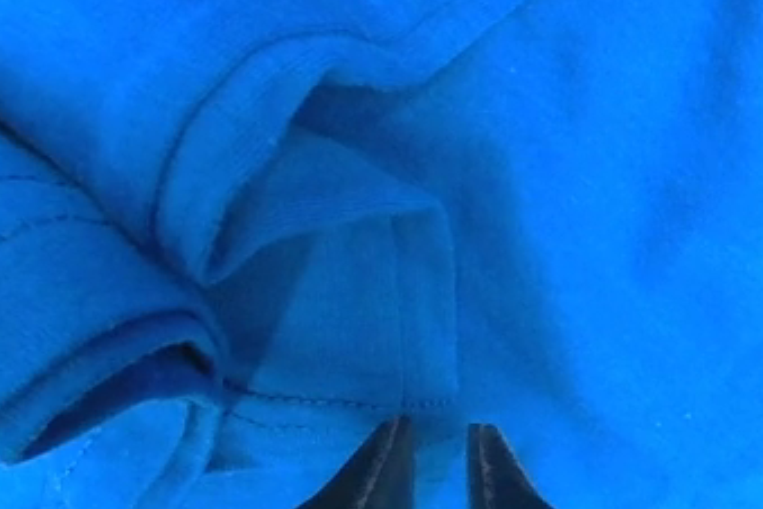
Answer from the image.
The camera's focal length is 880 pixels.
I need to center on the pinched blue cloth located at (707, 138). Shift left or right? right
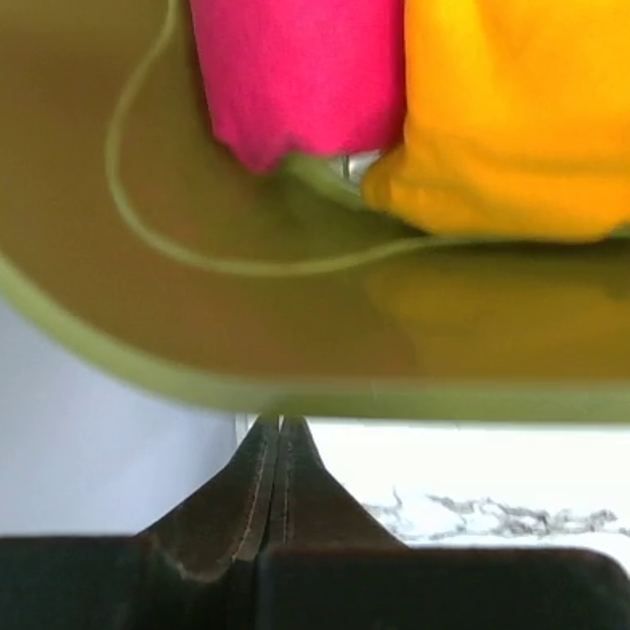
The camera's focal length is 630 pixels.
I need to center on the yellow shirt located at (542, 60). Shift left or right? right
